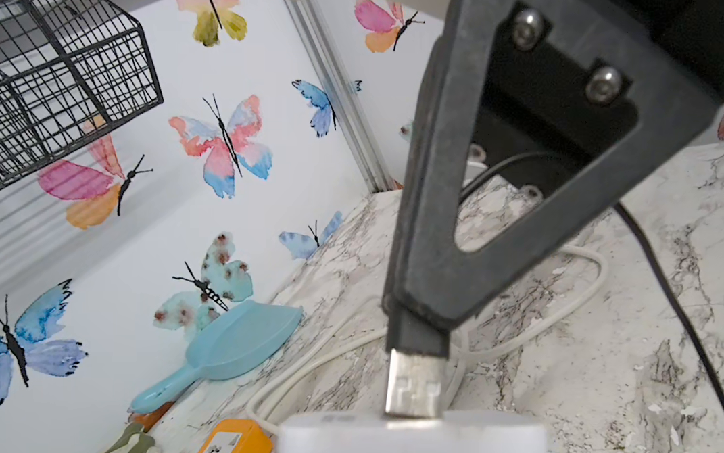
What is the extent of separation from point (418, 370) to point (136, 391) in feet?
1.88

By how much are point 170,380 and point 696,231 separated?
0.57 meters

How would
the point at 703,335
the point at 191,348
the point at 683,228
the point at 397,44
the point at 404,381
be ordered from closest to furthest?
the point at 404,381, the point at 703,335, the point at 683,228, the point at 191,348, the point at 397,44

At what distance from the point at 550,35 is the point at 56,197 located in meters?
0.56

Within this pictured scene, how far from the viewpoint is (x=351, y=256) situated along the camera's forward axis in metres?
0.66

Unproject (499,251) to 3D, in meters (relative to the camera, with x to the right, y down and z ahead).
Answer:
(0.027, 0.005, 0.085)

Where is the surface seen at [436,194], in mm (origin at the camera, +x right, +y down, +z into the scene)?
(14, -5, 85)

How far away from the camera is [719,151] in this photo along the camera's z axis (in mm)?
492

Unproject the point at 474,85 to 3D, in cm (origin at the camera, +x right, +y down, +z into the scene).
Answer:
(2.1, -2.4, 8.8)

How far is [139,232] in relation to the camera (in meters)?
0.58

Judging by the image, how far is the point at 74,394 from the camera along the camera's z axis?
0.51 m

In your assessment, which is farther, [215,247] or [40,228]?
[215,247]

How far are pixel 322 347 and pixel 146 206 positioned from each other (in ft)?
0.91

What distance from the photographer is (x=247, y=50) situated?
0.71m

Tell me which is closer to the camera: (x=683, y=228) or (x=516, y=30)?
(x=516, y=30)

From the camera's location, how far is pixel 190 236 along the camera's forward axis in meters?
0.62

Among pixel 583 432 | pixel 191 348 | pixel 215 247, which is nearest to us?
pixel 583 432

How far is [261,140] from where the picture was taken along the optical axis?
71.6cm

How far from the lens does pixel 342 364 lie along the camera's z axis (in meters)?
0.46

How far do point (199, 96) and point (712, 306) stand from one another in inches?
24.37

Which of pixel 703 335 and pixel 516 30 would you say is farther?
pixel 703 335

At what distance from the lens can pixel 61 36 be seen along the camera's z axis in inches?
19.84

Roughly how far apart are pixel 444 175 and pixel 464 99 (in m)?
0.01
